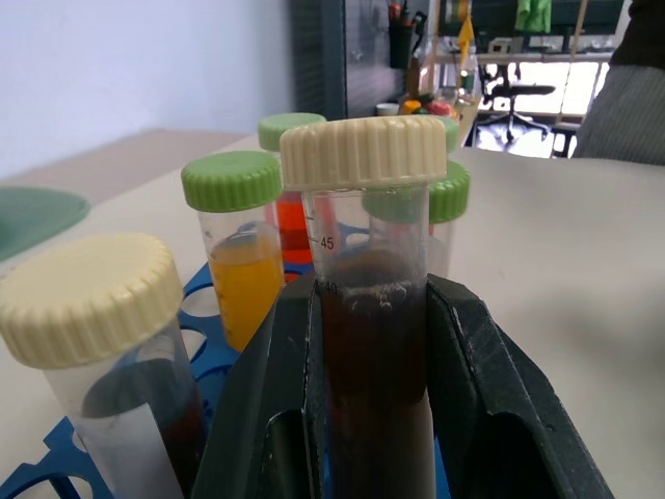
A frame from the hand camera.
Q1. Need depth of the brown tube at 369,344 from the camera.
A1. about 8.0 centimetres

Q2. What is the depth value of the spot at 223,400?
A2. about 6.2 centimetres

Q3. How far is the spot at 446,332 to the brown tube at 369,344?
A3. about 1.5 centimetres

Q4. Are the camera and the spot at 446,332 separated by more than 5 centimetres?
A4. yes

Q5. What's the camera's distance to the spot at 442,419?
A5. about 7.5 centimetres

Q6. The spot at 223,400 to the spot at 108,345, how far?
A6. about 3.0 centimetres

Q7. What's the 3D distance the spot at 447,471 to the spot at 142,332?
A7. about 6.2 centimetres

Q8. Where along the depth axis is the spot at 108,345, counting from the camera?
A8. about 7.6 centimetres

